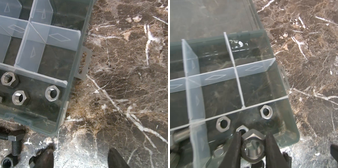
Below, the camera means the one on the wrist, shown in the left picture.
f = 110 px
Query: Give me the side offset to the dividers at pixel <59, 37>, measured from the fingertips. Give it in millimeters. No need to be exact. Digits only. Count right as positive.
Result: -31
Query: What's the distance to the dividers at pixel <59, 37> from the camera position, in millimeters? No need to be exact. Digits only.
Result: 168
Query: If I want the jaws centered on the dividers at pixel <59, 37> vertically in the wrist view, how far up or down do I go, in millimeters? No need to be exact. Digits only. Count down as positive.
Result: -82
